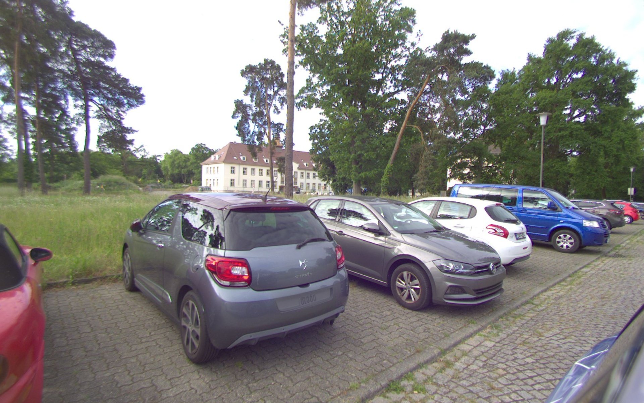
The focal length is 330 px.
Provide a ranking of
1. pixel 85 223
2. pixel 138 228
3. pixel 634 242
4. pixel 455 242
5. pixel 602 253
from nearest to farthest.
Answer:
pixel 138 228 < pixel 455 242 < pixel 85 223 < pixel 602 253 < pixel 634 242

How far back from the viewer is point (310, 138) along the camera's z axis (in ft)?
228

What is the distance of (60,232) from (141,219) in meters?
4.70

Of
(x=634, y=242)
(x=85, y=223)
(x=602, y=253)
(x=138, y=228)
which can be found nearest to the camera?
(x=138, y=228)

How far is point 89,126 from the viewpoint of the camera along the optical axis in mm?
38064

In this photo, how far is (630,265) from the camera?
779 cm

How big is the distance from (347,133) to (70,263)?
127ft

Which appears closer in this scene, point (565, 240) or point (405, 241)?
point (405, 241)

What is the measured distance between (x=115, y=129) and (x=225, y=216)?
145 ft

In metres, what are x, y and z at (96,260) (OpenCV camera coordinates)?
(-3.52, 0.97, 5.30)

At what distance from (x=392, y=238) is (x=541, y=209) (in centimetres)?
823

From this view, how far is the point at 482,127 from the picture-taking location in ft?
156

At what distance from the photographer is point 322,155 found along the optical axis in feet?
234

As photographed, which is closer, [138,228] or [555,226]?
[138,228]

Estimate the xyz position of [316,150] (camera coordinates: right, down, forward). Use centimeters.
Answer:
(-28, -1017, 7564)

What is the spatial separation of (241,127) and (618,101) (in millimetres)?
59791

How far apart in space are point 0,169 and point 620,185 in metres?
135

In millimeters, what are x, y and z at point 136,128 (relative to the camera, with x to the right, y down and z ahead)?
(-22987, -8406, 42217)

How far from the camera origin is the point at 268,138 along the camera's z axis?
52.3 m

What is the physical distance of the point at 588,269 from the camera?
293 inches

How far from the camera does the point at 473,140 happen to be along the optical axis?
44061 millimetres

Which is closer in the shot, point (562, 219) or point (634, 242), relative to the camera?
point (562, 219)

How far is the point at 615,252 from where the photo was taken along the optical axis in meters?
10.3
